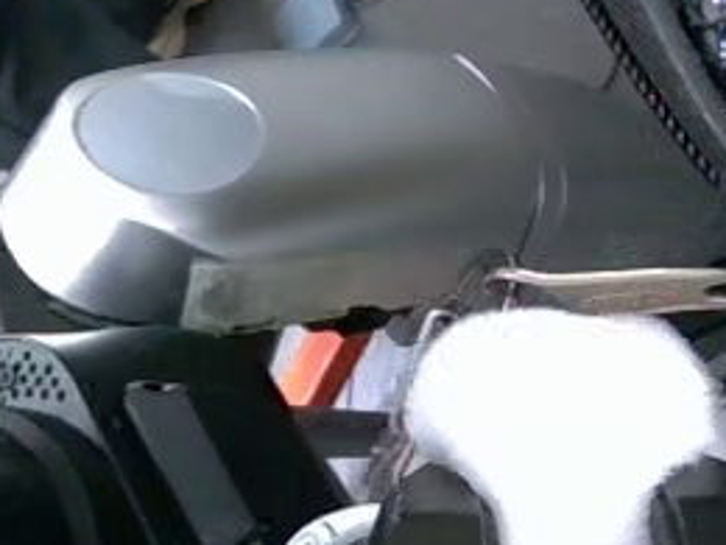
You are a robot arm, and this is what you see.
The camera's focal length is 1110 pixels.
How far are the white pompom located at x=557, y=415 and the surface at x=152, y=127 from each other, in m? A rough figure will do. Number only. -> 0.26
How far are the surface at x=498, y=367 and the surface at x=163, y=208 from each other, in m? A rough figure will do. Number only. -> 0.23
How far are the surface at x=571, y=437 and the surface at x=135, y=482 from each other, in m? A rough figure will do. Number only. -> 0.09
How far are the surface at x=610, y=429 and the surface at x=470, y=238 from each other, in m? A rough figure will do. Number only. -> 0.29
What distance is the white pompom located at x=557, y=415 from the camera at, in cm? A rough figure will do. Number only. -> 9
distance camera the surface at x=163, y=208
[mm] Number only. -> 314
